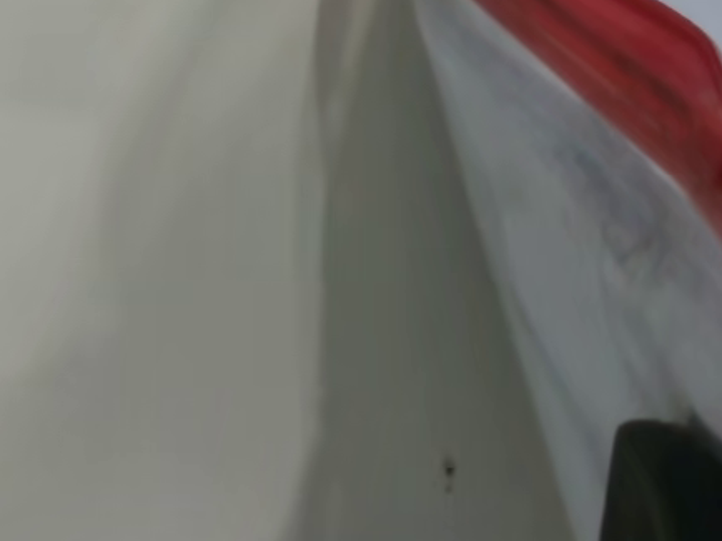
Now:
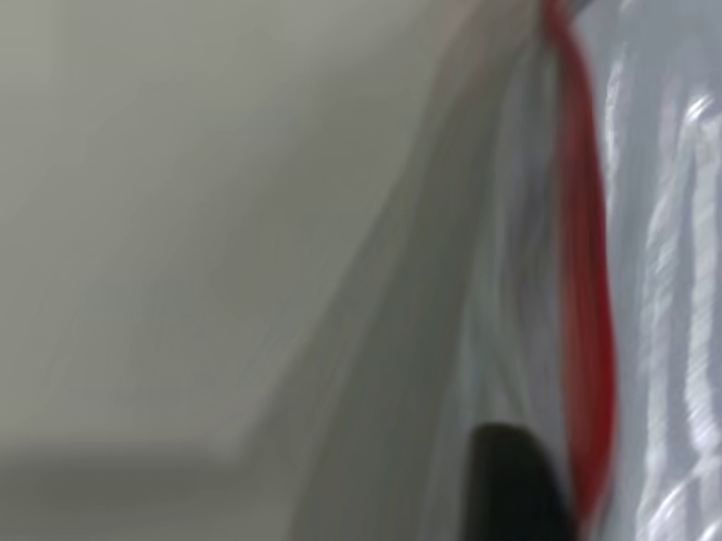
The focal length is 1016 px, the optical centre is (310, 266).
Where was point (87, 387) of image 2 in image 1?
[174, 266]
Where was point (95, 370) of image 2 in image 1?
[181, 252]
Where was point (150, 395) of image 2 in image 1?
[234, 274]
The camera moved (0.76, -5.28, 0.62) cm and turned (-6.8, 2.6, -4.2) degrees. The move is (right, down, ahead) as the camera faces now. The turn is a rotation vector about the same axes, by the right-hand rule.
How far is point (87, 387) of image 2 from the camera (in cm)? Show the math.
Match in image 1: (174, 266)
Lens distortion: small
Without the rotation = (174, 266) rotated by (6.8, -2.6, 4.2) degrees = (130, 133)
Parallax in y = 133 − 387 = -254 px
Pixels from centre = 133 − 266 = -133 px
Depth = (focal length × move down − pixels from centre × move ahead) ÷ parallax = (1016 × (-5.28) − (-133) × 0.62) ÷ (-254) = (-5364.48 − (-82.46)) ÷ (-254) = -5282.02 ÷ (-254) = 20.8 cm
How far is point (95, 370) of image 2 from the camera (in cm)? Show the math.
Match in image 1: (181, 252)
Lens distortion: small
Without the rotation = (181, 252) rotated by (6.8, -2.6, 4.2) degrees = (138, 119)
Parallax in y = 119 − 370 = -251 px
Pixels from centre = 119 − 266 = -147 px
Depth = (focal length × move down − pixels from centre × move ahead) ÷ parallax = (1016 × (-5.28) − (-147) × 0.62) ÷ (-251) = (-5364.48 − (-91.14)) ÷ (-251) = -5273.34 ÷ (-251) = 21.0 cm
